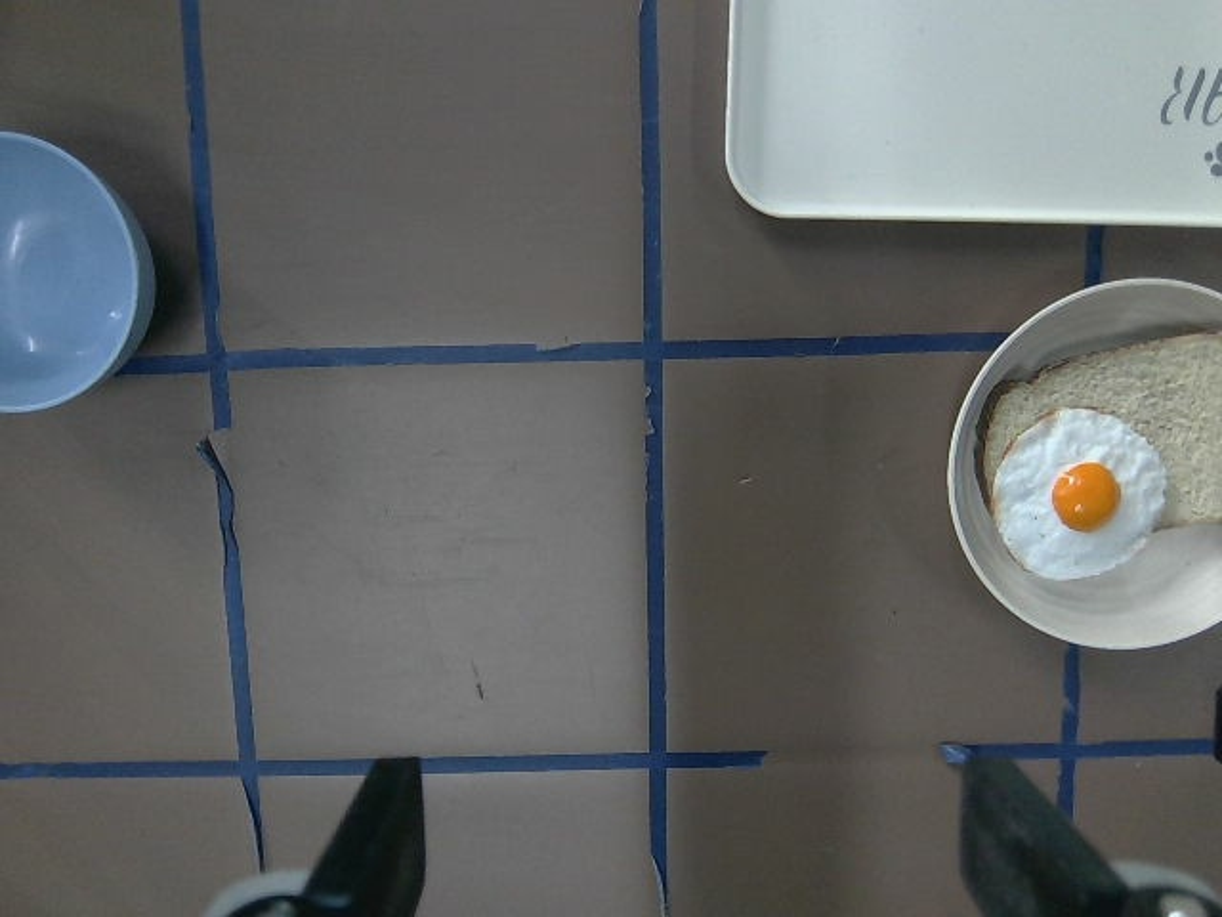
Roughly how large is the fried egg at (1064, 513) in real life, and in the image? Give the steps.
Actual span ≈ 9.0 cm
Endpoints: (1028, 567), (1124, 424)
Span in the image = √((1124 − 1028)² + (567 − 424)²) = 172 px
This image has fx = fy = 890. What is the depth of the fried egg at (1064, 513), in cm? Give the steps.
Distance = focal length × actual span ÷ span in the image = 890 × 9.0 ÷ 172 = 46.6 cm
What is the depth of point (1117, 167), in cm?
47.2
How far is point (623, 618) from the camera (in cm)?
50.7
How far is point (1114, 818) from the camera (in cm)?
52.2
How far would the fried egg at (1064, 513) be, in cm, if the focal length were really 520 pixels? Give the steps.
Distance = focal length × actual span ÷ span in the image = 520 × 9.0 ÷ 172 = 27.2 cm
